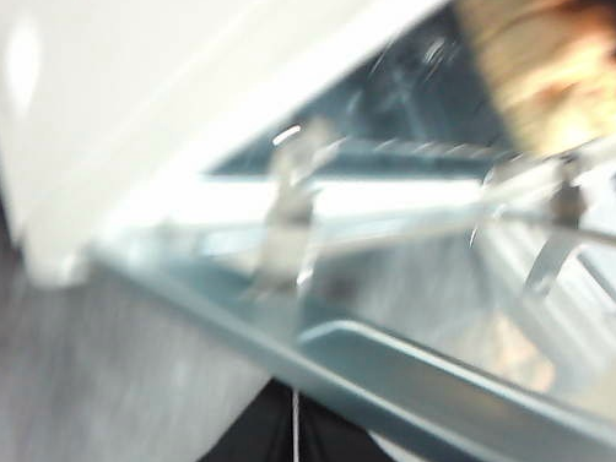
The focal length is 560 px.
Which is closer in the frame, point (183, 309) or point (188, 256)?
point (183, 309)

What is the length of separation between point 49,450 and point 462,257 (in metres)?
0.317

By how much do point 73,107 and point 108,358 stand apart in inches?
3.91

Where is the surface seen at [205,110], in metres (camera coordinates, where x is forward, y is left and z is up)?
(0.100, 0.018, 0.022)

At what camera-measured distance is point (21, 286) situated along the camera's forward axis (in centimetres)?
18.0

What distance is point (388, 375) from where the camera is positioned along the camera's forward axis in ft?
0.322

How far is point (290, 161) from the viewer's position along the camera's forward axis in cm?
13.5

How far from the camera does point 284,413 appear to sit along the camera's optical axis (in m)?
0.095

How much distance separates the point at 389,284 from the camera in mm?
335

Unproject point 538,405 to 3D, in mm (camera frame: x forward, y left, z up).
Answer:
(96, -40, -30)

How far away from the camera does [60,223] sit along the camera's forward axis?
0.138m

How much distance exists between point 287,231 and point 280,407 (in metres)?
0.045

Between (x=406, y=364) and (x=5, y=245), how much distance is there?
5.58 inches

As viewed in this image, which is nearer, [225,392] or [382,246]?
[225,392]

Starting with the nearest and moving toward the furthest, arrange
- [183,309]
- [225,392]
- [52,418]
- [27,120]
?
[183,309] → [27,120] → [52,418] → [225,392]

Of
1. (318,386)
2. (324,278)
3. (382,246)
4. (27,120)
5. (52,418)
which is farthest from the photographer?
(382,246)

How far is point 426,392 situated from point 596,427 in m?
0.028

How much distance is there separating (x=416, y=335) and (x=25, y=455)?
0.229 meters

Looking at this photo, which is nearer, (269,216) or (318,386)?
(318,386)

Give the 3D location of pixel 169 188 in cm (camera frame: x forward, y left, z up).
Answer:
(12.3, 3.1, 1.0)

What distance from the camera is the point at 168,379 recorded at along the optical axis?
0.206 metres

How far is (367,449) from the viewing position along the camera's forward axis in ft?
0.274

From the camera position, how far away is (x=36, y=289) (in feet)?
0.598
